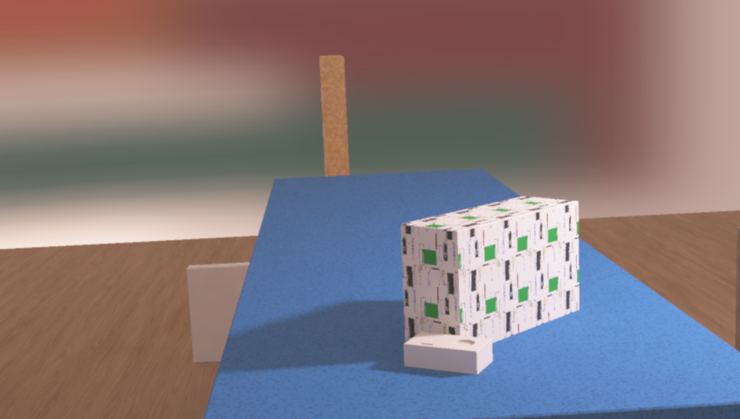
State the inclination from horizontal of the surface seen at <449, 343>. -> approximately 2°
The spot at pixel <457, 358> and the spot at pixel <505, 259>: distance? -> approximately 0.170 metres
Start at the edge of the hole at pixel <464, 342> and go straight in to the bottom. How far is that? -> approximately 0.003 metres
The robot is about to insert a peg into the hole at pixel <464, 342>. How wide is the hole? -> approximately 0.026 metres
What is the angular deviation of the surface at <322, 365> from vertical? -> approximately 90°
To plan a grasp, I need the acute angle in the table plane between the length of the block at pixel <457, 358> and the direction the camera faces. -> approximately 63°
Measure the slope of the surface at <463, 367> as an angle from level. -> approximately 90°
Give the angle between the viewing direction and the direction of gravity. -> approximately 81°
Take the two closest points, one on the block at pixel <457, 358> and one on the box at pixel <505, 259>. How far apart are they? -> approximately 0.007 metres
